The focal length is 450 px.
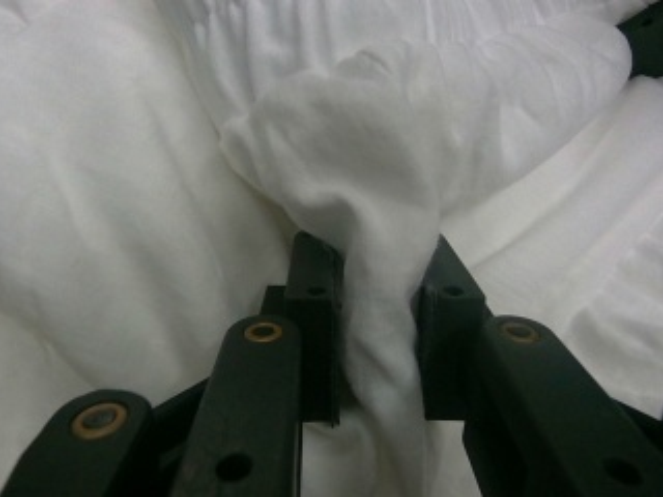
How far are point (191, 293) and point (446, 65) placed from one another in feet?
0.27

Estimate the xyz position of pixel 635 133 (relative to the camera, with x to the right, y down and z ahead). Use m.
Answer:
(0.098, -0.037, 0.146)

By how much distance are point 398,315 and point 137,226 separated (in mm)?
65

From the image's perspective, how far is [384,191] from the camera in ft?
0.29

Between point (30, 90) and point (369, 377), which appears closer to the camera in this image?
point (369, 377)

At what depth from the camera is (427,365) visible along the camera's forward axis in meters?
0.08

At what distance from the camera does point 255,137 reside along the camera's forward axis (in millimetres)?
96

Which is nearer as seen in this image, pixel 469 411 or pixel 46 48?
pixel 469 411

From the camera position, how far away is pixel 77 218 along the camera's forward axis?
10.4 centimetres

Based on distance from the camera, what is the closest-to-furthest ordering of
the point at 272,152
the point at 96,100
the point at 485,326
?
the point at 485,326 → the point at 272,152 → the point at 96,100

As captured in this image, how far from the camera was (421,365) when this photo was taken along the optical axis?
0.264 feet

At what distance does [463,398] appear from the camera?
7.9 centimetres

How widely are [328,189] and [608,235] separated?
0.09 metres

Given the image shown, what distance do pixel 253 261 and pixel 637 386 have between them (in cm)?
9.8

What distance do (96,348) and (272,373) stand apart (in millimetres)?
58

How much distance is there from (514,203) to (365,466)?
82 millimetres

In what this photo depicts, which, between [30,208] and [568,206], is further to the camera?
[568,206]

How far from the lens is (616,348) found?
11.7 centimetres

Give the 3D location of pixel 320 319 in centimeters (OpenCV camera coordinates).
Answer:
(-0.2, 1.2, 7.8)

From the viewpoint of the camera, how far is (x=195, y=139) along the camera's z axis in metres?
0.12

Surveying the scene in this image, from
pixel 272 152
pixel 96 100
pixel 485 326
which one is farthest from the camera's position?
pixel 96 100

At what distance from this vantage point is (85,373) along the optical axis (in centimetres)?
10.0

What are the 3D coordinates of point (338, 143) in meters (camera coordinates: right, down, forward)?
(0.001, -0.021, 0.088)
